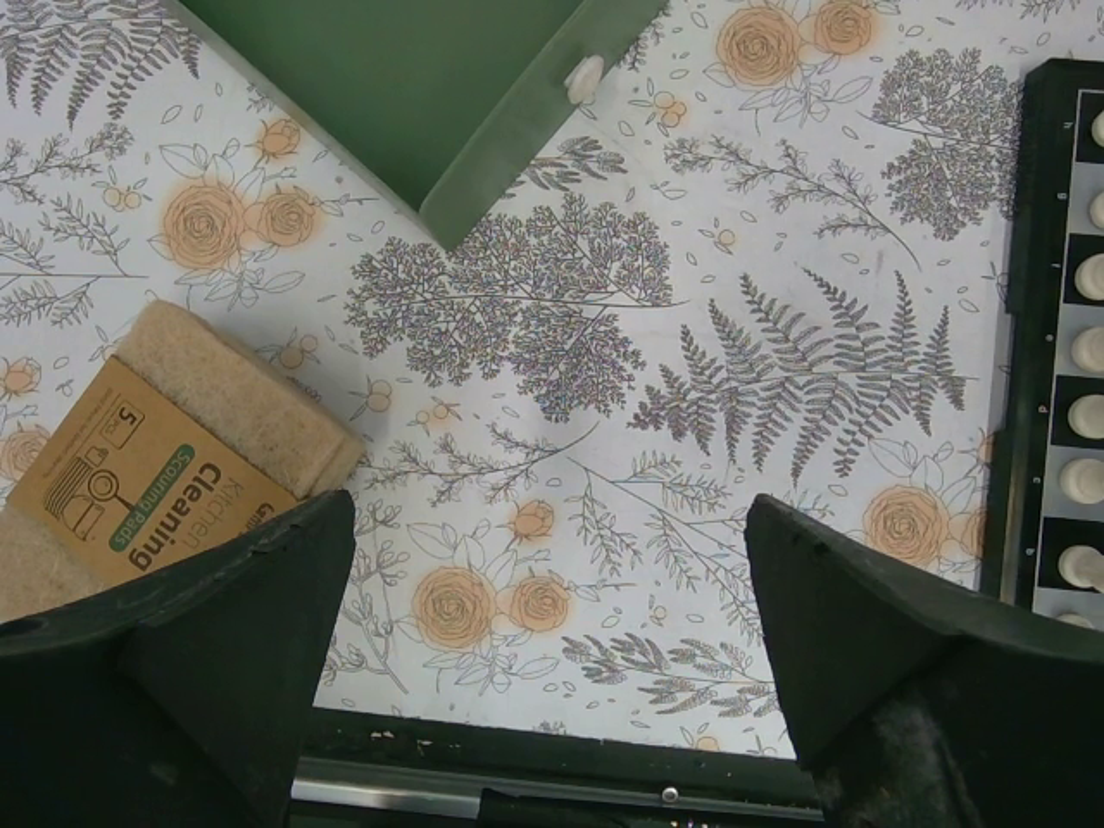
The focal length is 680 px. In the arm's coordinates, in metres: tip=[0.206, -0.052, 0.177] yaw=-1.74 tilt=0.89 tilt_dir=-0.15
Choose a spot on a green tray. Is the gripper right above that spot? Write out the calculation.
Green tray: at (439, 95)
Where the gripper would land: (558, 471)
Gap right in the picture ≈ -0.059 m
Gap up in the picture ≈ 0.179 m
Picture right, in the arm's axes = (cos(yaw), sin(yaw)) = (cos(-1.74), sin(-1.74)) = (-0.168, -0.986)
Picture up, in the arm's axes = (-sin(yaw), cos(yaw)) = (0.986, -0.168)
Move = gap right × picture right + gap up × picture up = -0.059 × (-0.168, -0.986) + 0.179 × (0.986, -0.168) = (0.186, 0.028) m
New position = tip + move = (0.206, -0.052) + (0.186, 0.028) = (0.392, -0.024) m
Length of the move = √(0.186² + 0.028²) = 0.188 m
Lined up (within 0.02 m)? 0.188 ≥ 0.02, so no
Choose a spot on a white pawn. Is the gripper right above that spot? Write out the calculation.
White pawn: at (1075, 487)
Where the gripper would land: (558, 471)
Gap right in the picture ≈ 0.225 m
Gap up in the picture ≈ -0.003 m
Picture right, in the arm's axes = (cos(yaw), sin(yaw)) = (cos(-1.74), sin(-1.74)) = (-0.168, -0.986)
Picture up, in the arm's axes = (-sin(yaw), cos(yaw)) = (0.986, -0.168)
Move = gap right × picture right + gap up × picture up = 0.225 × (-0.168, -0.986) + (-0.003) × (0.986, -0.168) = (-0.041, -0.221) m
New position = tip + move = (0.206, -0.052) + (-0.041, -0.221) = (0.165, -0.273) m
Length of the move = √((-0.041)² + (-0.221)²) = 0.225 m
Lined up (within 0.02 m)? 0.225 ≥ 0.02, so no
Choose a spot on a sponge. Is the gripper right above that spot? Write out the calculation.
Sponge: at (200, 370)
Where the gripper would land: (558, 471)
Gap right in the picture ≈ -0.145 m
Gap up in the picture ≈ 0.041 m
Picture right, in the arm's axes = (cos(yaw), sin(yaw)) = (cos(-1.74), sin(-1.74)) = (-0.168, -0.986)
Picture up, in the arm's axes = (-sin(yaw), cos(yaw)) = (0.986, -0.168)
Move = gap right × picture right + gap up × picture up = -0.145 × (-0.168, -0.986) + 0.041 × (0.986, -0.168) = (0.065, 0.136) m
New position = tip + move = (0.206, -0.052) + (0.065, 0.136) = (0.271, 0.084) m
Length of the move = √(0.065² + 0.136²) = 0.151 m
Lined up (within 0.02 m)? 0.151 ≥ 0.02, so no
